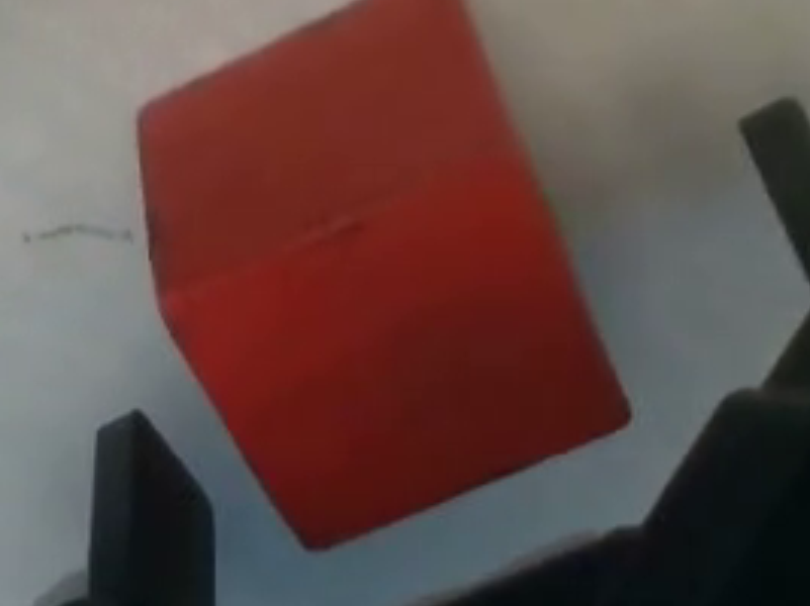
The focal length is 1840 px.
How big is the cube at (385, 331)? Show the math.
Real size ≈ 6.7 cm
Edge pixels: (267, 47), (453, 495)
Size in pixels = √((453 − 267)² + (495 − 47)²) = 485 px
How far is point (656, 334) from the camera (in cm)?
30.0
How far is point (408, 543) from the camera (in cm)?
32.6
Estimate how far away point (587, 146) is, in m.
0.276
